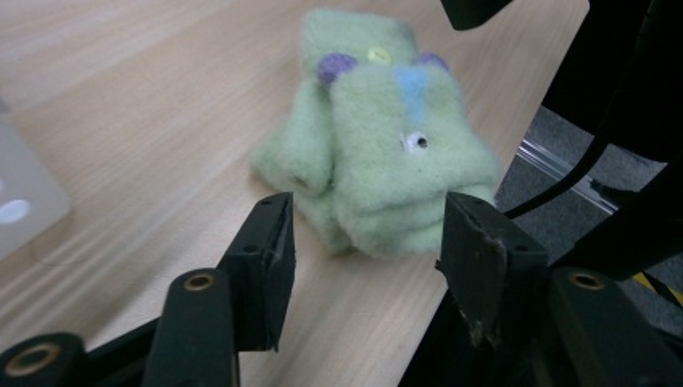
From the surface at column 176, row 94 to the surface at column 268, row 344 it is 0.14 m.
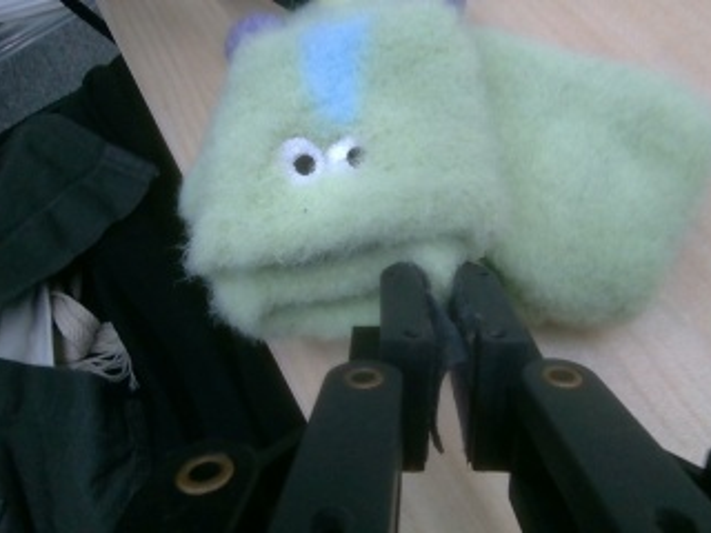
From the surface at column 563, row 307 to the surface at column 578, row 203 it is 0.03 m.
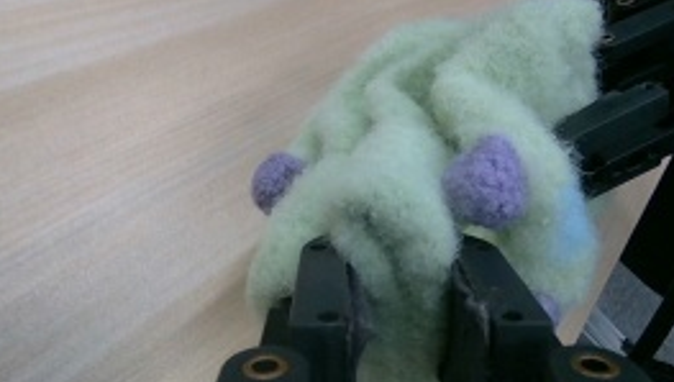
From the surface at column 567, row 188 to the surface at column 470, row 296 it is 0.05 m.
